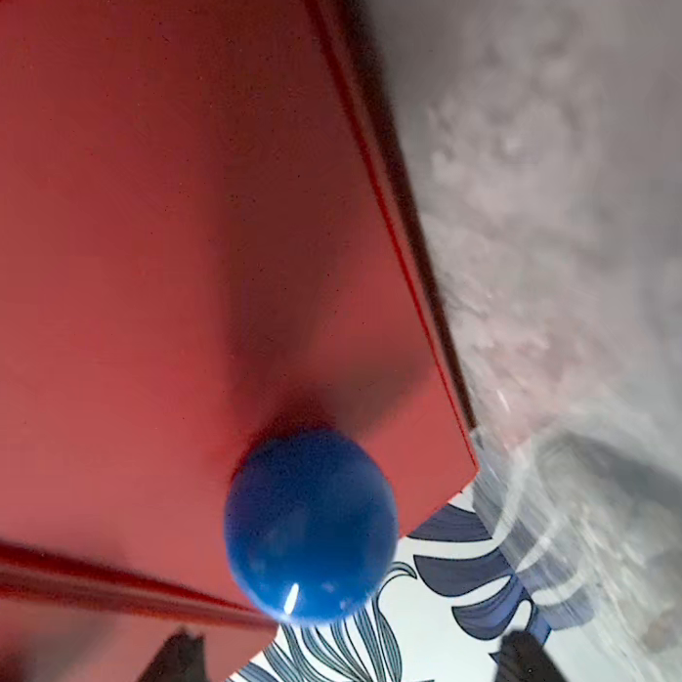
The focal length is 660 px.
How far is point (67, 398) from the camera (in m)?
0.08
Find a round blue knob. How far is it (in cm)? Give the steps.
Position in the image: (314, 532)
Endpoints: (228, 545), (395, 512)
Size in the image = sqrt((395 - 228)^2 + (545 - 512)^2) = 170 px
True size ≈ 2.8 cm
Depth = focal length * true size / size in the image = 660 * 2.8 / 170 = 10.9 cm
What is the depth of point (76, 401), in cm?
8.1
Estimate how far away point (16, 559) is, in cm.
9.5
